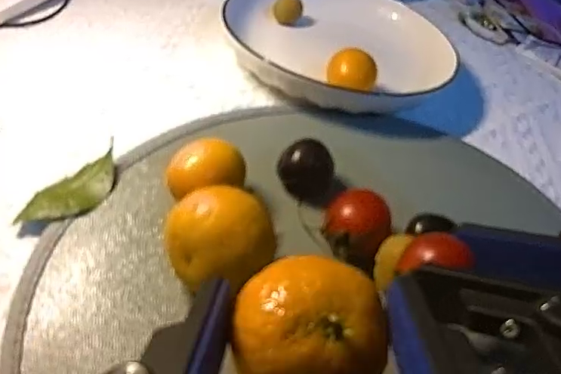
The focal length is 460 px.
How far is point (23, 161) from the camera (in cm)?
21.0
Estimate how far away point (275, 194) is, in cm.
23.1
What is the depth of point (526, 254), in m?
0.15
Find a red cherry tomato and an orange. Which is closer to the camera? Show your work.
Red cherry tomato: pixel (445, 251), depth ≈ 15.3 cm
Orange: pixel (310, 342), depth ≈ 10.2 cm
Comparison: 10.2 < 15.3
Closer: orange
